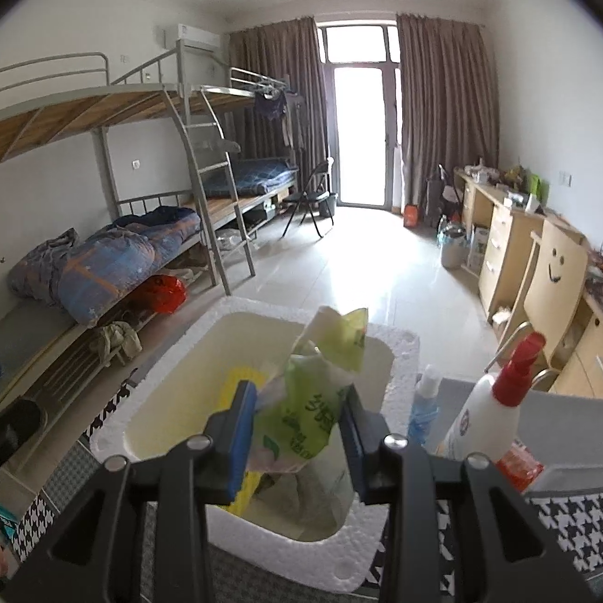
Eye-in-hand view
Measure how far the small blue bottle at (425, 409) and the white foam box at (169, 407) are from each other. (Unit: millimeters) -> 210
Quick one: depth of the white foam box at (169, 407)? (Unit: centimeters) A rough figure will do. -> 19
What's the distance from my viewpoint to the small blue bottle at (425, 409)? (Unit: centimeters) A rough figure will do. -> 22
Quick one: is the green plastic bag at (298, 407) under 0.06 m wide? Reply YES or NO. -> YES.
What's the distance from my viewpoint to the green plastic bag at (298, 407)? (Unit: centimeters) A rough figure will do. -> 10
